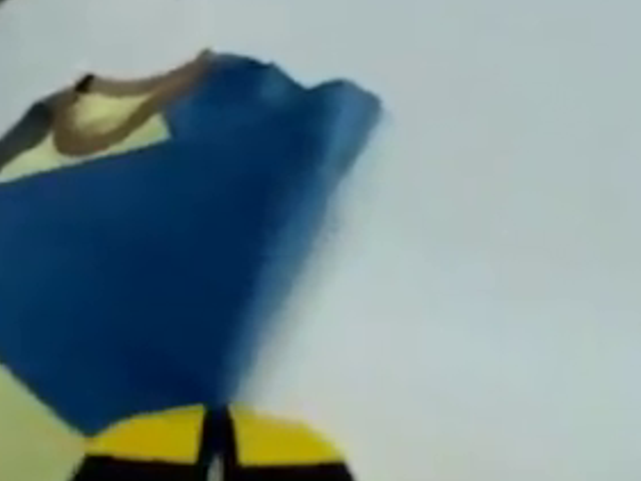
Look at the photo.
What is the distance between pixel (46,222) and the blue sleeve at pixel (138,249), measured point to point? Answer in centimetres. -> My estimate is 8.1cm.
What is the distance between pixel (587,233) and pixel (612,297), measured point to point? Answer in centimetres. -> My estimate is 2.0cm.
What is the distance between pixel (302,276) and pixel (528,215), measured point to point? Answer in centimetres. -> My estimate is 7.1cm.
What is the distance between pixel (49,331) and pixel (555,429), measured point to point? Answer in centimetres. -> My estimate is 17.9cm.
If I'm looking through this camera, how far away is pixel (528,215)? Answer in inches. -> Looks like 5.1in.
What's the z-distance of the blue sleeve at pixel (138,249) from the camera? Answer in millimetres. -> That's 175mm.
